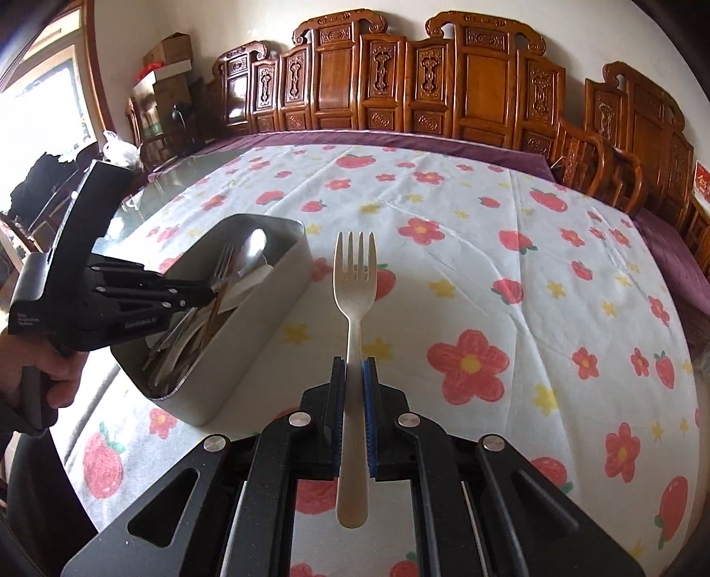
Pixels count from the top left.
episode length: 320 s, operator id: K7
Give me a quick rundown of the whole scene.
A black gripper holds a cream plastic fork over a table covered with a white cloth printed with strawberries and flowers. On the left, a hand holds a second black gripper device by a grey container of utensils. Carved wooden seating lines the far side of the table, with a bright window at the left.

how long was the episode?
320 s

Which has the lower depth value, the point at x=494, y=220 or the white tablecloth seen at x=510, y=275? Answer in JSON.
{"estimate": "white tablecloth seen at x=510, y=275"}

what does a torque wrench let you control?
It lets you control how tightly a bolt or nut is fastened.

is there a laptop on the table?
No, there's no laptop on the table.

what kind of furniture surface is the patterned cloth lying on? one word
Table

